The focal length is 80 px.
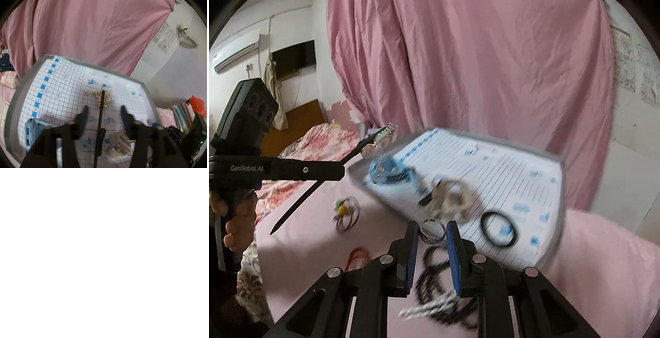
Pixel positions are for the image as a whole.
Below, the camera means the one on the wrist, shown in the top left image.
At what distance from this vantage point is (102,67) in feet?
0.737

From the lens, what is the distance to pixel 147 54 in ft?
2.287

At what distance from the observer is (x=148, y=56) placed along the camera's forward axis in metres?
0.707

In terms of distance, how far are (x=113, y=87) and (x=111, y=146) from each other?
6.10 inches

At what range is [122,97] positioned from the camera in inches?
8.58

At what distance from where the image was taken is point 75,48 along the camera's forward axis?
0.533m

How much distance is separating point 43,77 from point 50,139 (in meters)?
0.136

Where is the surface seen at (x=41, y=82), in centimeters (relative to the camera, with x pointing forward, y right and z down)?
(12.8, -12.9, -0.9)

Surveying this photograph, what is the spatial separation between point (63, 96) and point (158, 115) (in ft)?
0.885

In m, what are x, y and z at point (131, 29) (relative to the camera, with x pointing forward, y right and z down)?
(0.421, 0.191, -0.403)

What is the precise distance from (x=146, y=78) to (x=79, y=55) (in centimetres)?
87.3

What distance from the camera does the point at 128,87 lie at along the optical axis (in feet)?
0.861

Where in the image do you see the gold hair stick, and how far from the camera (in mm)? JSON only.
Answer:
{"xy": [98, 95], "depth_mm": 192}

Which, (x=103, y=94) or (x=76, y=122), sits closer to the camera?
(x=76, y=122)

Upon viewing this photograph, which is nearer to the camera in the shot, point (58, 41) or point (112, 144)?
point (112, 144)

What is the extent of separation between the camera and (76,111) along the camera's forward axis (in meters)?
0.144

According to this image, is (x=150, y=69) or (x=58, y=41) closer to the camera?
(x=58, y=41)

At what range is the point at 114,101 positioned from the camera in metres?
0.198
